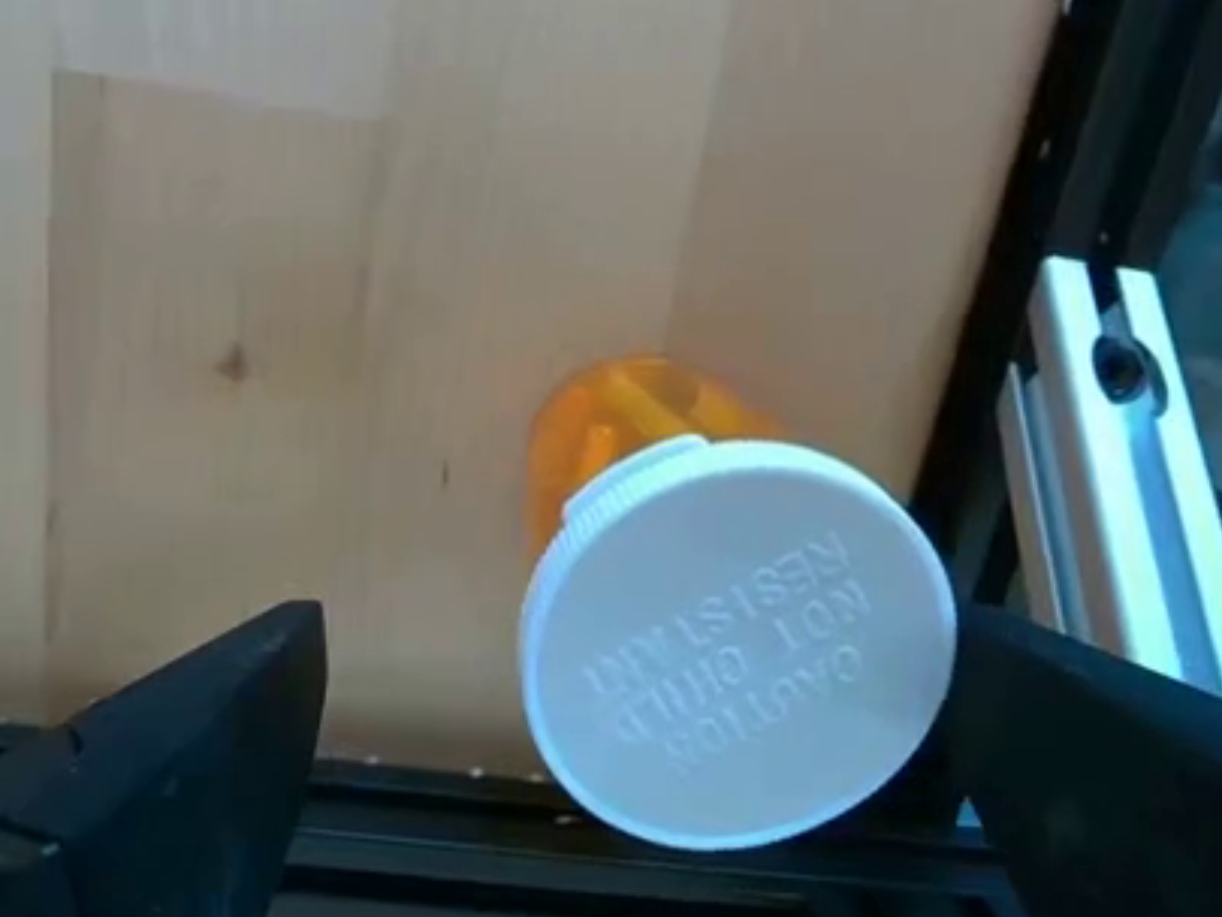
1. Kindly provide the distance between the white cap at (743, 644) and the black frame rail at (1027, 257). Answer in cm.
My estimate is 10.0 cm.
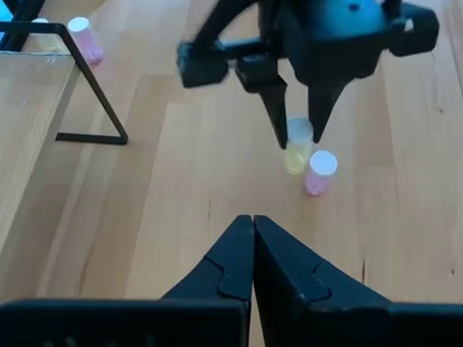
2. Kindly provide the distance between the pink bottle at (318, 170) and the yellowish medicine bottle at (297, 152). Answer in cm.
My estimate is 3.3 cm.
